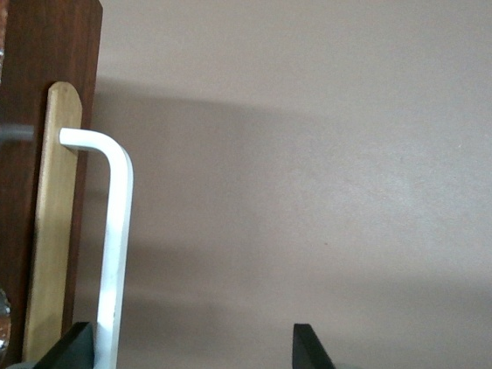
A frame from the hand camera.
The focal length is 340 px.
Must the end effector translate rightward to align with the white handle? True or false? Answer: False
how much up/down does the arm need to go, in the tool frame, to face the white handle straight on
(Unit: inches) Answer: 3.8 in up
